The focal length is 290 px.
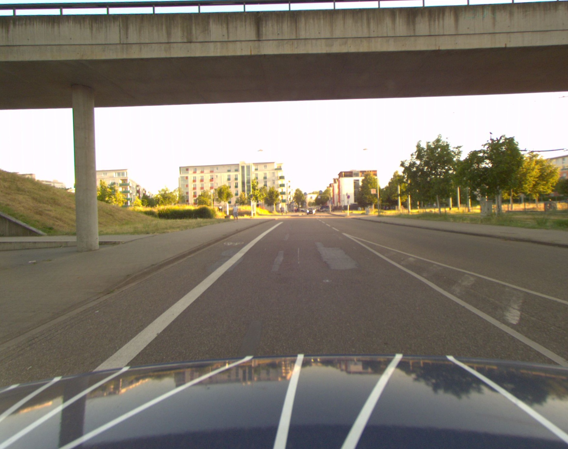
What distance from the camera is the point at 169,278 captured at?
7.12 m

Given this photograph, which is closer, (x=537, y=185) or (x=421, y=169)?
(x=421, y=169)

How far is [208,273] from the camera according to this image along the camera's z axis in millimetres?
7342

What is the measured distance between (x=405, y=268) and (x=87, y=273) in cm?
781

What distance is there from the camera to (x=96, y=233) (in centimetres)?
1040

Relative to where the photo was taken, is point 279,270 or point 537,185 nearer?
point 279,270

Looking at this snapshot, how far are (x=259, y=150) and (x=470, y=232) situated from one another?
27.3 meters

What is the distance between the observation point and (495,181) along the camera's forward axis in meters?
18.3

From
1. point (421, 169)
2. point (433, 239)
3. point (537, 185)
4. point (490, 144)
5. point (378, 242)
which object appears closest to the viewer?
point (378, 242)

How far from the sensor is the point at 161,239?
1403 cm

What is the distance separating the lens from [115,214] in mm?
26615

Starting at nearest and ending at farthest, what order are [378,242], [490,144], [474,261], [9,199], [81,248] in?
[474,261] → [81,248] → [378,242] → [9,199] → [490,144]

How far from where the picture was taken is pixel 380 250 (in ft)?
33.2

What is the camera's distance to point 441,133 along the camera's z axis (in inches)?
988

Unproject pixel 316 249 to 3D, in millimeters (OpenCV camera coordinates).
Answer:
(1270, 901, 10735)

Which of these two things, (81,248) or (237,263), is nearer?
(237,263)

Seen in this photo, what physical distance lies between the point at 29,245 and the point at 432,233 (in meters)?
18.4

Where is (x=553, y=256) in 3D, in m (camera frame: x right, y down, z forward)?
(8.20, 0.98, 8.37)

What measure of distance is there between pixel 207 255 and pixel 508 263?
906cm

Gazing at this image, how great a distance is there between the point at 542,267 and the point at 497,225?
38.9ft

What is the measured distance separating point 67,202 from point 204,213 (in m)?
14.0

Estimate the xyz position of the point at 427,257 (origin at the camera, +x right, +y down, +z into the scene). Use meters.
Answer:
(4.49, 1.00, 8.77)

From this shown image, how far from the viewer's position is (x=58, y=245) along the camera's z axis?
11949mm
